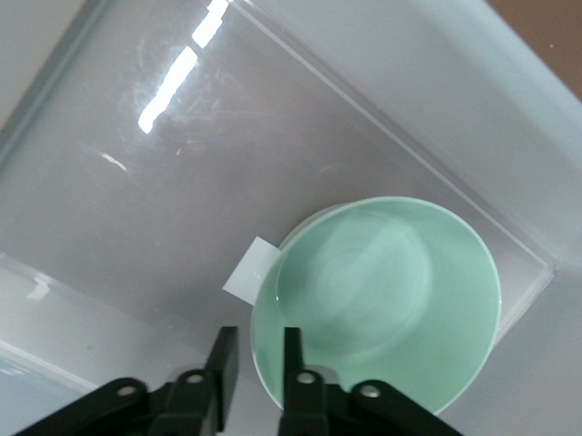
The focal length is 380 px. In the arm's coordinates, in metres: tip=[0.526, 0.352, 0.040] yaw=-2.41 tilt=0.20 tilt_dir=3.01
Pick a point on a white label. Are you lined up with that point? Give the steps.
White label: at (249, 272)
Where the gripper would land: (259, 335)
Error right in the image ≈ -0.002 m
Error up in the image ≈ 0.017 m
Image right, in the arm's axes = (cos(yaw), sin(yaw)) = (cos(-2.41), sin(-2.41)) = (-0.744, -0.668)
Image up, in the arm's axes = (-sin(yaw), cos(yaw)) = (0.668, -0.744)
Move = error right · image right + error up · image up = -0.002 · (-0.744, -0.668) + 0.017 · (0.668, -0.744) = (0.013, -0.011) m
Goal = tip + move = (0.526, 0.352) + (0.013, -0.011) = (0.539, 0.341) m
Length of the move = √(0.013² + (-0.011)²) = 0.017 m
Lined up (within 0.02 m)? 0.017 < 0.02, so yes
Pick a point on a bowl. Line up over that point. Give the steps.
Bowl: at (388, 301)
Where the gripper would land: (259, 335)
Error right in the image ≈ 0.078 m
Error up in the image ≈ -0.007 m (as if seen from straight overhead; perspective puts the point's pixel above the landing spot)
Image right, in the arm's axes = (cos(yaw), sin(yaw)) = (cos(-2.41), sin(-2.41)) = (-0.744, -0.668)
Image up, in the arm's axes = (-sin(yaw), cos(yaw)) = (0.668, -0.744)
Move = error right · image right + error up · image up = 0.078 · (-0.744, -0.668) + (-0.007) · (0.668, -0.744) = (-0.063, -0.047) m
Goal = tip + move = (0.526, 0.352) + (-0.063, -0.047) = (0.463, 0.305) m
Length of the move = √((-0.063)² + (-0.047)²) = 0.079 m
Lined up to begin with (within 0.02 m)? 0.079 ≥ 0.02, so no
